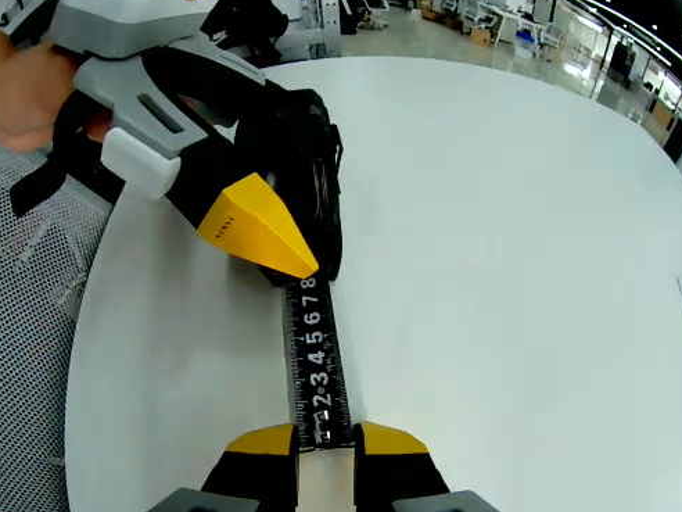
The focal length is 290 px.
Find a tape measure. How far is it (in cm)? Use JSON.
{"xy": [319, 407], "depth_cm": 11.0}
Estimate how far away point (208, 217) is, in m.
0.105
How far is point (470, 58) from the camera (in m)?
1.829
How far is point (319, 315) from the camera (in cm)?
12.8
